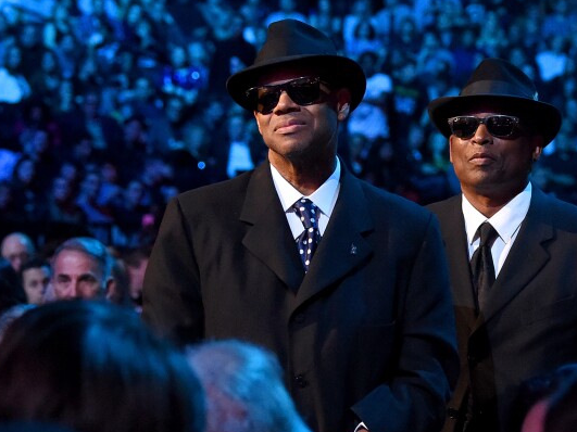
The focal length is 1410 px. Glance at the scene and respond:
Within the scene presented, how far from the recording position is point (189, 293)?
4039mm

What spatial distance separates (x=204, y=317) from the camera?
4.04 meters

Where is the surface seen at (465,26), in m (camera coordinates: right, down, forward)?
(2.34, -2.51, 18.53)

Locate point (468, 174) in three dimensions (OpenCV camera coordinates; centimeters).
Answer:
(62, -14, 484)

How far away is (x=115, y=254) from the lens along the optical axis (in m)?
11.5

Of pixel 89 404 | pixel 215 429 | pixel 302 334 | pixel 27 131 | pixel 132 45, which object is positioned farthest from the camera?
pixel 132 45

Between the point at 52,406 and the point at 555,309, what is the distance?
2.92 m

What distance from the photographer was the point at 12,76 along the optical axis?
1533 centimetres

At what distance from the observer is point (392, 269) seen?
4.00 meters

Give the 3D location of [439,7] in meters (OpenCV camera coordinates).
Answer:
(2.04, -2.83, 18.96)

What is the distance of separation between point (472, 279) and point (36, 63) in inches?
456

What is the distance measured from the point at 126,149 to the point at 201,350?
1221 cm

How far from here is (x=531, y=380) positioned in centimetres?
249

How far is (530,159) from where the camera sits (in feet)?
16.2

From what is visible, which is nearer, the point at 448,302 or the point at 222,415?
the point at 222,415

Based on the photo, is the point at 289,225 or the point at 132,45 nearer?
the point at 289,225

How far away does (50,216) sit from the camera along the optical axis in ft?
41.9

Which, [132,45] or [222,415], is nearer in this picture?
[222,415]

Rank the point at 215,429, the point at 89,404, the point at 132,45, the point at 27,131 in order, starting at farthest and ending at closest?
the point at 132,45
the point at 27,131
the point at 215,429
the point at 89,404

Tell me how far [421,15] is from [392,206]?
1520cm

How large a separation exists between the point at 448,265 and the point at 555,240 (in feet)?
1.40

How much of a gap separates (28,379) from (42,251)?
8498 mm

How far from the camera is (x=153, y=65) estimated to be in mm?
16600
